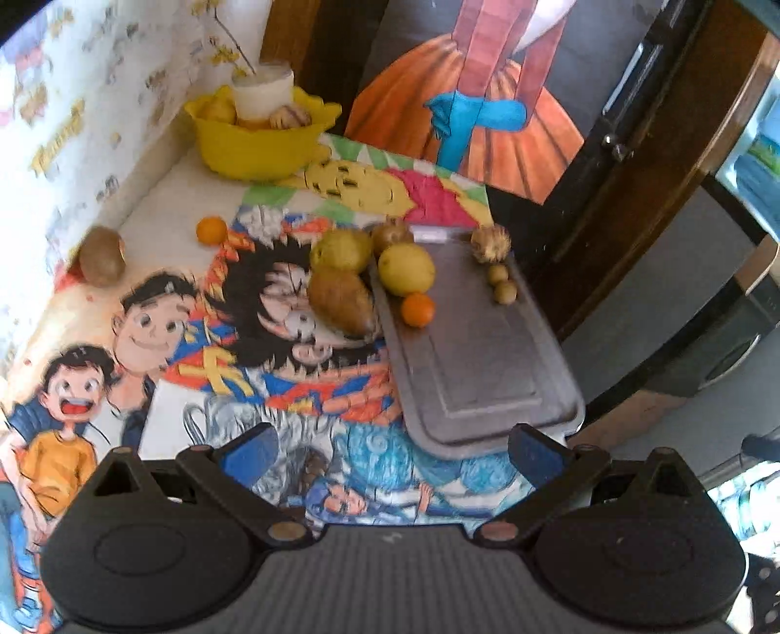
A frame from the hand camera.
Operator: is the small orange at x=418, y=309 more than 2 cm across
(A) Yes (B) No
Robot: A
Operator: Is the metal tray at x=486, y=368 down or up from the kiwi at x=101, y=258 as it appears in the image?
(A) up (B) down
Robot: B
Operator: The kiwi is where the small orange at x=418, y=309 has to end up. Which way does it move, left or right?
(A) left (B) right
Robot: A
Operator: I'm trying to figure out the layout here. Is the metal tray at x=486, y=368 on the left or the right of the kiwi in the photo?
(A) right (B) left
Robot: A
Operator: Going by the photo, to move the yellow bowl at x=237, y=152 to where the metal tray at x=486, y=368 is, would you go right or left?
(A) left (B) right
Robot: B
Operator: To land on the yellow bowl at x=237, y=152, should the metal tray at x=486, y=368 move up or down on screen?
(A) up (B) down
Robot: A
